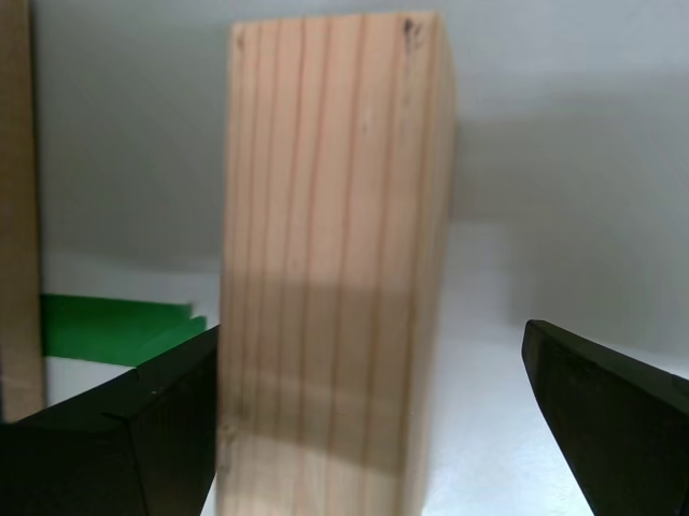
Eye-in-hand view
nearer the camera? point column 332, row 315 or point column 83, row 154
Tell me briefly. Answer: Point column 332, row 315 is closest.
Check whether point column 34, row 77 lies at a greater depth than point column 606, row 219. (yes/no) Answer: Yes
Which lies at a shorter distance from the camera: point column 118, row 114 or point column 333, row 433? Tell me briefly. Answer: Point column 333, row 433 is the nearer one.
Can you measure point column 332, row 315 to point column 83, row 154? Tell me briefly. Answer: ~0.144m
distance camera point column 657, row 225
Tell me briefly. Answer: It's about 0.113m away.
